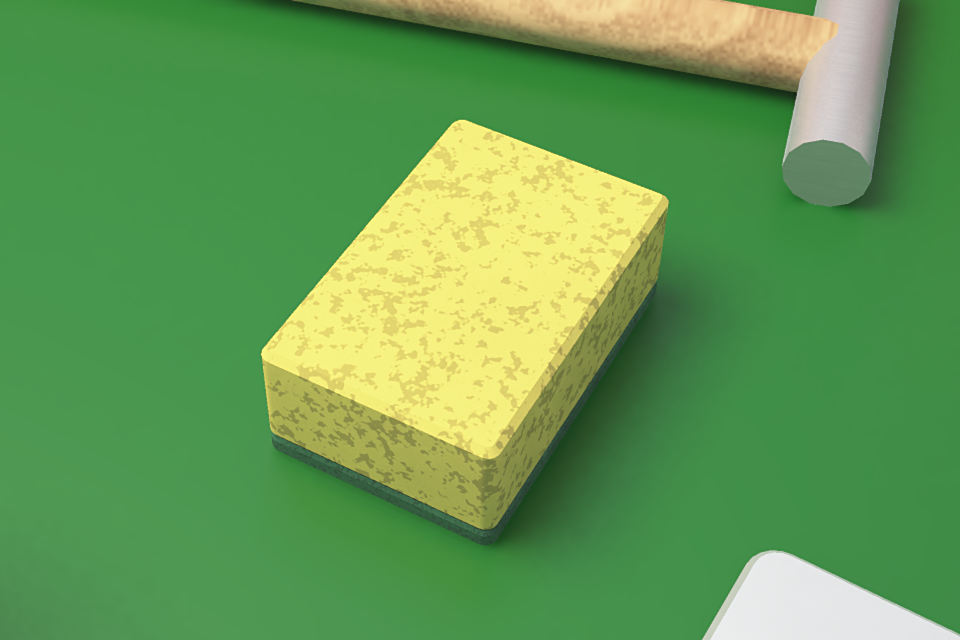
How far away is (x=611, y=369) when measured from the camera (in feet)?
1.55

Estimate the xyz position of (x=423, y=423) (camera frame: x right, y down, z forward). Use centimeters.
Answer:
(-1.4, 2.5, 40.9)

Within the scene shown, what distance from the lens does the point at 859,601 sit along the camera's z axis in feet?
1.34

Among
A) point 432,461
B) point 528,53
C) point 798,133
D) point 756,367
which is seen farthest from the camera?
point 528,53

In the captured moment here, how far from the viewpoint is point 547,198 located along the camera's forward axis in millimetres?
461

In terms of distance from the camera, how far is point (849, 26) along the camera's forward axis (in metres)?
0.54

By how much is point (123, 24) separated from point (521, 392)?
0.24m

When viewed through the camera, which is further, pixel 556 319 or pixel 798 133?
pixel 798 133

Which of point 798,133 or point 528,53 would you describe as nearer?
point 798,133

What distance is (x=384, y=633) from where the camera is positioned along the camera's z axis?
41.4cm

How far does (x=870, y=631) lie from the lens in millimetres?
403

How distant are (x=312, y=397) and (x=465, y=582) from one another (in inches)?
2.40

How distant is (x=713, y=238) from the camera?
0.51 metres

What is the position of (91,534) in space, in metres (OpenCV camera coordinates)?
(-0.100, 0.055, 0.432)

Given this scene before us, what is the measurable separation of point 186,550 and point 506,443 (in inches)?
3.53

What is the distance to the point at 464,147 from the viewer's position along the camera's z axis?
1.556 ft

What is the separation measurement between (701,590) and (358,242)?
128mm

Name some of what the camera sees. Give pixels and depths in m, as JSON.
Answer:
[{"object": "sponge", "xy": [465, 328], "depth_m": 0.429}]
